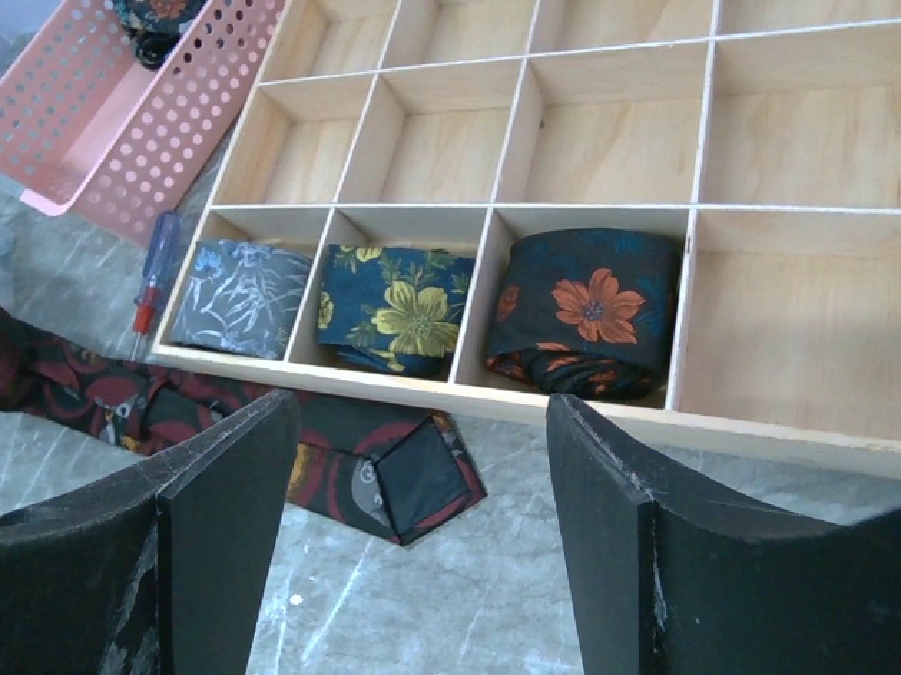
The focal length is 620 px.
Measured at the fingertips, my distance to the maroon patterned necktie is 23 cm.
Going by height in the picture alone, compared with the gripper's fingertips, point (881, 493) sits lower.
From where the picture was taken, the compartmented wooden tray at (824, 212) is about 29 cm away.
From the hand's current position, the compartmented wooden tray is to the right.
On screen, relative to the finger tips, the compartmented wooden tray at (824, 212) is higher.
